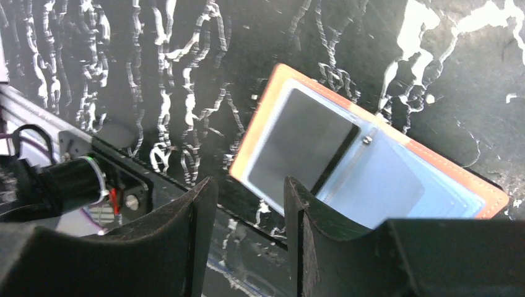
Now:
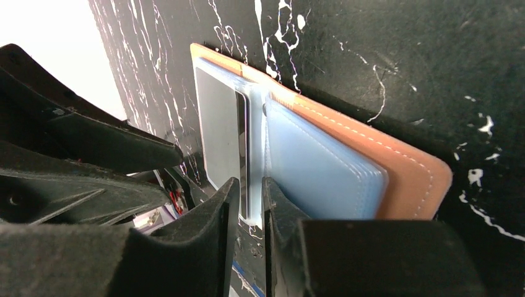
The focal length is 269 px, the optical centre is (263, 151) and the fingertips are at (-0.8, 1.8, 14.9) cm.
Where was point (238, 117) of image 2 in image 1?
[343, 140]
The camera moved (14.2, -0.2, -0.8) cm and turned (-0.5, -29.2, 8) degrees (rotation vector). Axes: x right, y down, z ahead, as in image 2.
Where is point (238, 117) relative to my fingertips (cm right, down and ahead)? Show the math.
Match in image 1: (343, 140)
Lens distortion: small
Corrected for the turn = (343, 140) rotated by (0.5, 29.2, -8) degrees = (535, 106)
Shift in x = 535 - 238 = 297 px
Pixels from centre = 535 - 263 = 272 px
Depth = (focal length · move right - pixels from centre · move ahead) / shift = (269 · 14.2 - 272 · (-0.8)) / 297 = (3819.8 - (-217.6)) / 297 = 4037.4 / 297 = 13.6 cm
Right of the camera = (x - centre x) · depth / focal length = (238 - 263) · 13.6 / 269 = -1.3 cm
Down from the camera = (y - centre y) · depth / focal length = (117 - 151) · 13.6 / 269 = -1.7 cm
Offset = (right, down, depth) - fingertips = (-1.3, -1.7, 13.6) - (-0.8, 1.8, 14.9) = (-0.5, -3.5, -1.3) cm
Between the fingers? no
